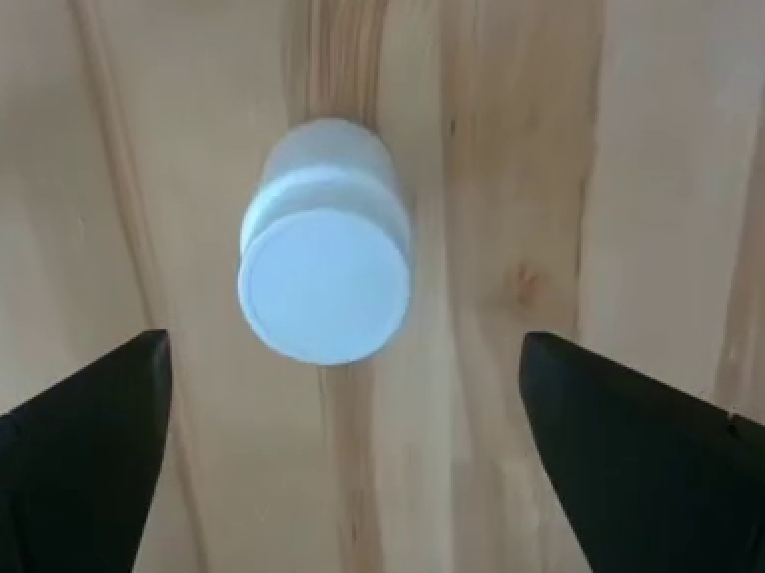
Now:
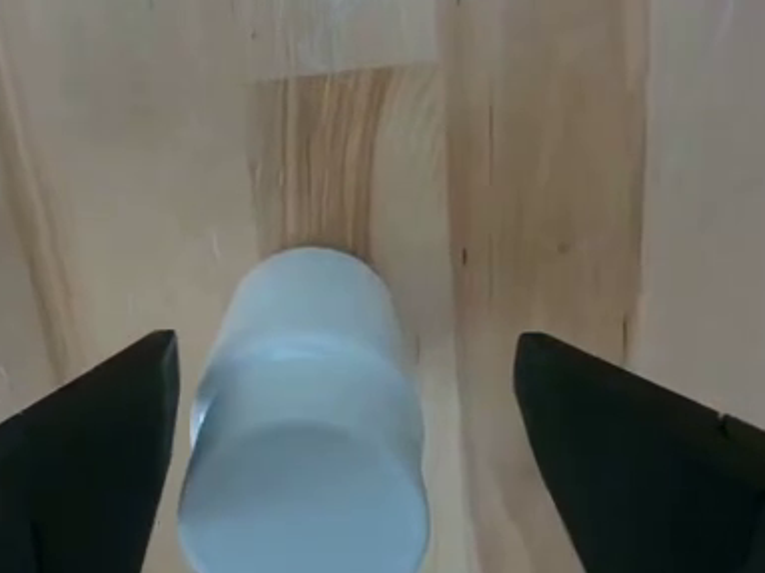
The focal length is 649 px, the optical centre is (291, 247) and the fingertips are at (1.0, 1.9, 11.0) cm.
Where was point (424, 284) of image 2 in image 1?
[420, 149]
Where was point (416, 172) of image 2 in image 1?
[415, 56]
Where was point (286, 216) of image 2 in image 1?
[309, 93]
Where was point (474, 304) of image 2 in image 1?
[460, 166]
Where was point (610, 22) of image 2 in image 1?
out of view
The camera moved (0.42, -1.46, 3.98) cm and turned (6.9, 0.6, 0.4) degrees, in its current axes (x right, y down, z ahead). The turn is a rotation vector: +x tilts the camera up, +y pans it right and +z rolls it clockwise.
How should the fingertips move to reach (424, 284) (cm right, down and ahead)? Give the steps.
Same point in image 1: (420, 149)
Lens distortion: small
Corrected for the turn = (420, 149) rotated by (-6.9, -0.6, -0.4) degrees = (411, 227)
Parallax in y = 227 - 284 = -57 px
Pixels from centre = 227 - 247 = -20 px
Depth = (focal length * move down - pixels from centre * move ahead) / parallax = (649 * (-1.46) - (-20) * 3.98) / (-57) = (-947.54 - (-79.6)) / (-57) = -867.94 / (-57) = 15.2 cm
Right of the camera = (x - centre x) * depth / focal length = (424 - 291) * 15.2 / 649 = 3.1 cm
Down from the camera = (y - centre y) * depth / focal length = (284 - 247) * 15.2 / 649 = 0.9 cm
Offset = (right, down, depth) - fingertips = (3.1, 0.9, 15.2) - (1.0, 1.9, 11.0) = (2.1, -1.0, 4.2) cm
If I closed now, would that point be between the fingertips? no
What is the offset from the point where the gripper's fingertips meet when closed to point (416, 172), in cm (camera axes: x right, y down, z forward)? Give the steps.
Same point in image 1: (415, 56)
Lens distortion: small
Corrected for the turn = (415, 56) rotated by (-6.9, -0.6, -0.4) degrees = (404, 138)
Parallax in y = 138 - 172 = -34 px
Pixels from centre = 138 - 247 = -109 px
Depth = (focal length * move down - pixels from centre * move ahead) / parallax = (649 * (-1.46) - (-109) * 3.98) / (-34) = (-947.54 - (-433.82)) / (-34) = -513.72 / (-34) = 15.1 cm
Right of the camera = (x - centre x) * depth / focal length = (416 - 291) * 15.1 / 649 = 2.9 cm
Down from the camera = (y - centre y) * depth / focal length = (172 - 247) * 15.1 / 649 = -1.7 cm
Offset = (right, down, depth) - fingertips = (2.9, -1.7, 15.1) - (1.0, 1.9, 11.0) = (1.9, -3.6, 4.1) cm
If I closed now, would that point be between the fingertips? no
